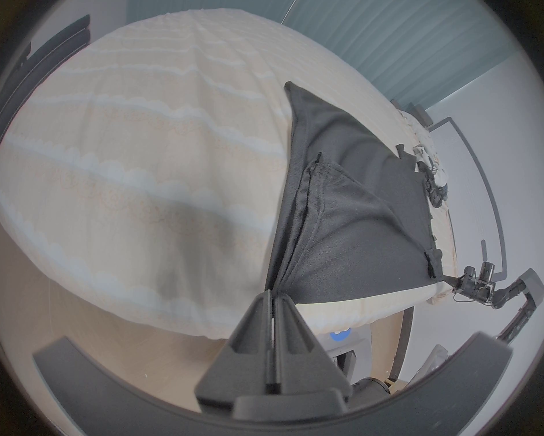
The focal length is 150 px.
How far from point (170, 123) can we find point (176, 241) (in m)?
0.106

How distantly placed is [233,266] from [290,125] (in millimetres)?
170

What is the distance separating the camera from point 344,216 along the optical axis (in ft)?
0.492

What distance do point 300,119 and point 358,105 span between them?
13.47 inches

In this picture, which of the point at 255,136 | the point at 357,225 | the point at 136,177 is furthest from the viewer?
the point at 357,225

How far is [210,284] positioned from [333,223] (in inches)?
4.79

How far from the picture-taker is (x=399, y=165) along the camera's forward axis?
0.293 metres

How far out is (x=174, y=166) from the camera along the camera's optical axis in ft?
0.321

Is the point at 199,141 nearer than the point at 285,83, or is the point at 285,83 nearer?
the point at 199,141

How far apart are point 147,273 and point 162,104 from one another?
0.503ft

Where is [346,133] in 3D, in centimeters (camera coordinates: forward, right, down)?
(20.5, 12.0, -13.6)

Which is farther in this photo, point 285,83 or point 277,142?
point 285,83

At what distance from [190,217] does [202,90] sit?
146 mm

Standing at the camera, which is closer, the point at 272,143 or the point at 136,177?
the point at 136,177

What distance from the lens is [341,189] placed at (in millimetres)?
158

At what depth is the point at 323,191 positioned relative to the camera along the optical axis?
145 millimetres

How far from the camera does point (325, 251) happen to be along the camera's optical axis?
134mm

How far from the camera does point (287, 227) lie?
0.122 metres

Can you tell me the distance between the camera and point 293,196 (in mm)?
132

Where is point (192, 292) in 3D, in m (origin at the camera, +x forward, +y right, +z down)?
(0.086, -0.053, 0.050)

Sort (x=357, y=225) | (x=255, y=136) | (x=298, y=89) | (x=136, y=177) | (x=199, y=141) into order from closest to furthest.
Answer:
1. (x=136, y=177)
2. (x=199, y=141)
3. (x=255, y=136)
4. (x=357, y=225)
5. (x=298, y=89)

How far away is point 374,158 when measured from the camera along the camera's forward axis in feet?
0.727

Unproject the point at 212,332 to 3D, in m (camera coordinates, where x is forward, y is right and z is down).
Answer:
(0.093, -0.046, 0.088)
